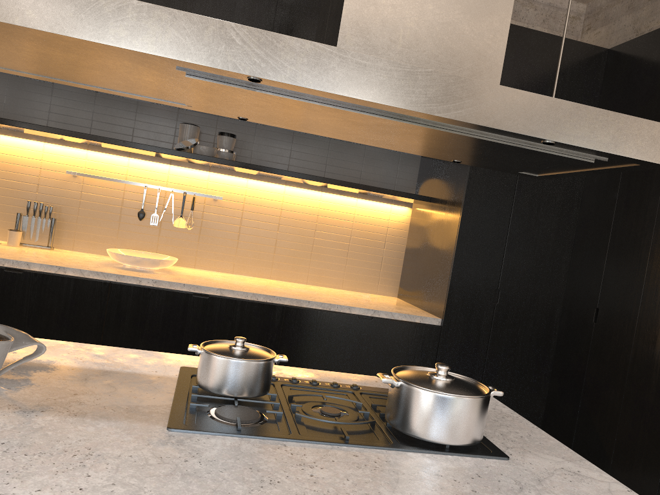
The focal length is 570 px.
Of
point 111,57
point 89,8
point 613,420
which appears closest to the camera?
point 89,8

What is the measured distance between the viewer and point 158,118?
4.44 m

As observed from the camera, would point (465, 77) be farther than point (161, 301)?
No

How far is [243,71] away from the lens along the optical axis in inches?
43.2

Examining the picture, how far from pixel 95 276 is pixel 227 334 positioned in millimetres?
883

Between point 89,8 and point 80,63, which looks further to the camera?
point 80,63

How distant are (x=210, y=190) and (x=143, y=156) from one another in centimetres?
57

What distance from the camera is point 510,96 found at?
3.96 ft

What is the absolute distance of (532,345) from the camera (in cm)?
408

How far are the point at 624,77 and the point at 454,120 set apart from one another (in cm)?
327

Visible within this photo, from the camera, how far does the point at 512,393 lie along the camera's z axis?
407cm

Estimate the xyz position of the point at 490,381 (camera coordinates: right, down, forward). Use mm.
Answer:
(1134, 948, 4031)

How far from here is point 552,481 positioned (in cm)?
130

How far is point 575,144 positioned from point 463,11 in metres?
0.38

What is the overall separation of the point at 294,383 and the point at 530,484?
28.8 inches

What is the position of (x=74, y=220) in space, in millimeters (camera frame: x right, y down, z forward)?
(-1955, -205, 4372)

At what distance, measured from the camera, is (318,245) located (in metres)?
4.76

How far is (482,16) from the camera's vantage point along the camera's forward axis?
1257mm

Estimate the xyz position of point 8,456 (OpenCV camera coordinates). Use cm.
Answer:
(-56, 37, 100)

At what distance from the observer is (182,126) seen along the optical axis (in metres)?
4.29

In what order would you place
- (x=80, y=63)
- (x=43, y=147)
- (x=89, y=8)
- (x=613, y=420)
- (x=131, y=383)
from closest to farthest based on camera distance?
(x=89, y=8), (x=80, y=63), (x=131, y=383), (x=613, y=420), (x=43, y=147)

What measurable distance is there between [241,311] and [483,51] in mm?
2691

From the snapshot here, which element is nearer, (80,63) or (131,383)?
(80,63)
